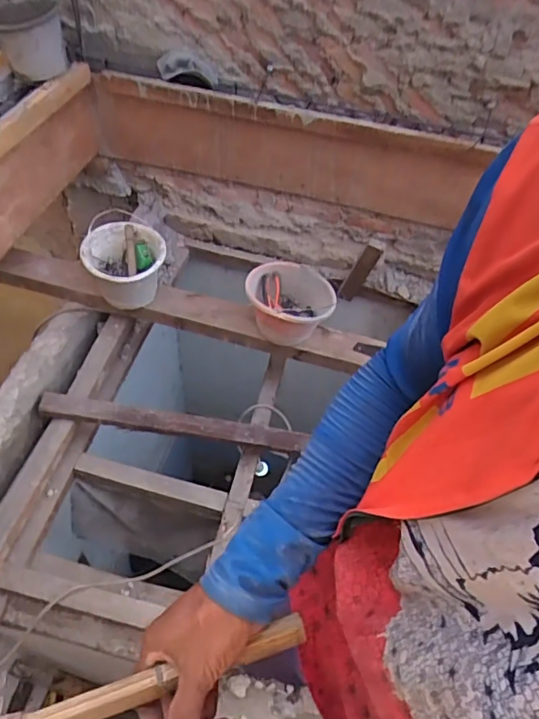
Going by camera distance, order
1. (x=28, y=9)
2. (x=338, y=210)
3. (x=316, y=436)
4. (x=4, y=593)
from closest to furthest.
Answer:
(x=316, y=436)
(x=4, y=593)
(x=28, y=9)
(x=338, y=210)

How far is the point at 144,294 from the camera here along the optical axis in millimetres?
1571

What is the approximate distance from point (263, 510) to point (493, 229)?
28.7cm

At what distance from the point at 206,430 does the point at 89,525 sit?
471 mm

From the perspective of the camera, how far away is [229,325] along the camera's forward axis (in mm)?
1589

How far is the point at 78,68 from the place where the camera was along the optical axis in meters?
1.569

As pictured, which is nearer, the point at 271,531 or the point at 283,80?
the point at 271,531

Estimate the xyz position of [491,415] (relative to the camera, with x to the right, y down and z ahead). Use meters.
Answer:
(0.103, 0.026, 0.243)

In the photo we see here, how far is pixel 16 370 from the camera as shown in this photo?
1456 millimetres

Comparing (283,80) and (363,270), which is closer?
(283,80)

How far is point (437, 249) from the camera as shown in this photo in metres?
1.877

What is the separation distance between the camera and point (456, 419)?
0.870 feet

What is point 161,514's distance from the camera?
1604 mm

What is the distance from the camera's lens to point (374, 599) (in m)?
0.393

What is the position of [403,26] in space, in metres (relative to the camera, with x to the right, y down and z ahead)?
(0.386, -0.959, 1.502)

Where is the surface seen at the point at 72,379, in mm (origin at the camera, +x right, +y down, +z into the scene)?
(-590, 59, 1563)

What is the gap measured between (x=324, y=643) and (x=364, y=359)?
112.0 cm

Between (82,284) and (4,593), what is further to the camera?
(82,284)

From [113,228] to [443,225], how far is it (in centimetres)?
114.3

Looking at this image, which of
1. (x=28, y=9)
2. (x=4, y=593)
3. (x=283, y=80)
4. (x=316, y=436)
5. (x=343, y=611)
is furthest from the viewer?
(x=283, y=80)

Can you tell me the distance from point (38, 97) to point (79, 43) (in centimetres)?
28.9

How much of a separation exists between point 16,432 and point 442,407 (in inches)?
54.21

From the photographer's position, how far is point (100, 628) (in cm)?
127.2
